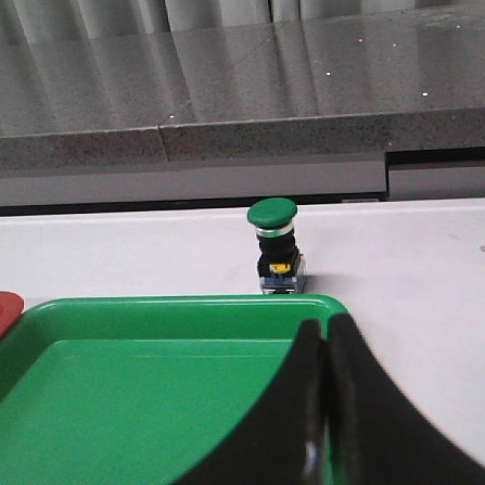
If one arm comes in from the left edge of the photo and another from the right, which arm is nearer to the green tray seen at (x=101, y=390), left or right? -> left
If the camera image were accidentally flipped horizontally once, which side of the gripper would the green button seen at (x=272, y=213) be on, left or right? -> right
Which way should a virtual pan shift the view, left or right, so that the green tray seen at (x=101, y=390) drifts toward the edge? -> right
